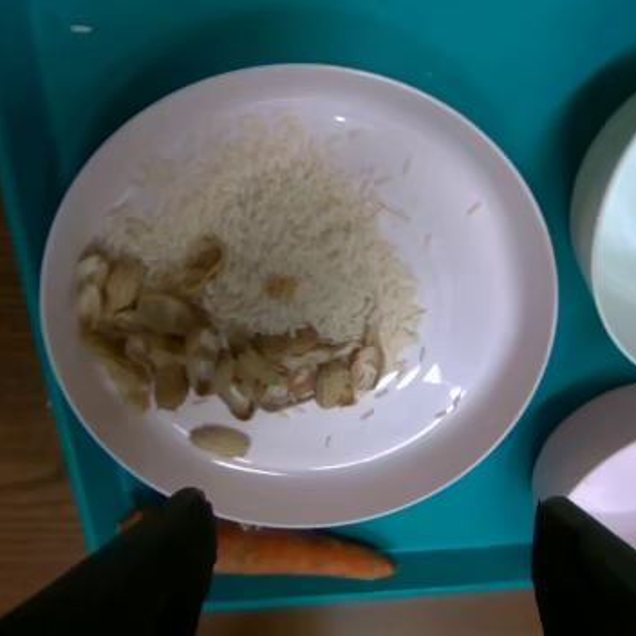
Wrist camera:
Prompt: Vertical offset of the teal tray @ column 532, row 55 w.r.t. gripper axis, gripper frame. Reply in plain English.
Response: The tool-frame vertical offset from the gripper line to the teal tray comes out to 6.3cm up.

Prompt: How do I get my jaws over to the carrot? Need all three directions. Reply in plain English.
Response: Using the gripper's own axes, the move from the fingertips to the carrot is 5.1cm to the left, 14.1cm down and 11.9cm forward.

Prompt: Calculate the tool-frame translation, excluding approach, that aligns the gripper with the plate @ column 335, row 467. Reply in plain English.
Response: The alignment correction needed for the plate @ column 335, row 467 in gripper coordinates is 1.8cm to the left and 10.6cm down.

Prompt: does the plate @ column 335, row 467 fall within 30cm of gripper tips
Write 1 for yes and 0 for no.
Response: 1

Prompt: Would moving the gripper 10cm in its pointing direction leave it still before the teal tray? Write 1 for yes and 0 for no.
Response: 1

